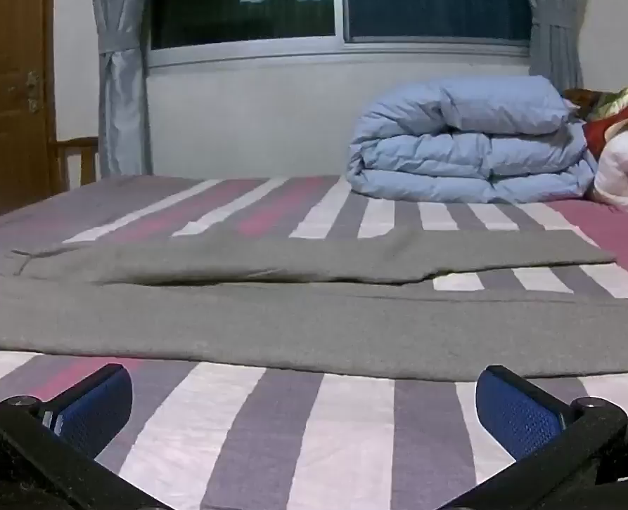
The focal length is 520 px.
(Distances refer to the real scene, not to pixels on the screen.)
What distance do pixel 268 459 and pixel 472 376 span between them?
0.568ft

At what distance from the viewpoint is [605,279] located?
0.562 m

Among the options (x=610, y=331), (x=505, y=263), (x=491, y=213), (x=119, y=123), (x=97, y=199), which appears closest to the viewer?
(x=610, y=331)

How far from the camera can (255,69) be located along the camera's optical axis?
1.930 m

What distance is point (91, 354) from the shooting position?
0.417 metres

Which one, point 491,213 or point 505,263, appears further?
point 491,213

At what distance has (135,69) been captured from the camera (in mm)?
1851

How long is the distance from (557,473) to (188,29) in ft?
7.165

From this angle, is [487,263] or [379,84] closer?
[487,263]

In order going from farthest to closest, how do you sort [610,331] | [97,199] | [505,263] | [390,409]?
[97,199] > [505,263] > [610,331] > [390,409]

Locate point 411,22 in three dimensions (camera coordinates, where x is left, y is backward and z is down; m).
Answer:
(-0.382, -1.872, -0.907)

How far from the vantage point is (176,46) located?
1.967 m

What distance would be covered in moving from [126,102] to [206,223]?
1.208 metres

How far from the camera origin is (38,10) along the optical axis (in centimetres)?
184.2

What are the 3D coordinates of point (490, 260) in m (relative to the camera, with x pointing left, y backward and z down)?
(-0.224, -0.636, 0.008)

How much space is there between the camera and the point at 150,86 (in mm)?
1963

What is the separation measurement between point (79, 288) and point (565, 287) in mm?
560

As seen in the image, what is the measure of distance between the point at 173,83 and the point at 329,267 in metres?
1.632

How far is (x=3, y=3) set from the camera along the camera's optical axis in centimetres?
183.9

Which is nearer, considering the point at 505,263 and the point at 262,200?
the point at 505,263

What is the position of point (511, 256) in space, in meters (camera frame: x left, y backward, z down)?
(-0.260, -0.651, 0.002)

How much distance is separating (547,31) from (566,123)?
3.027ft

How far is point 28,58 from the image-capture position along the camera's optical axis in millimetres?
1894
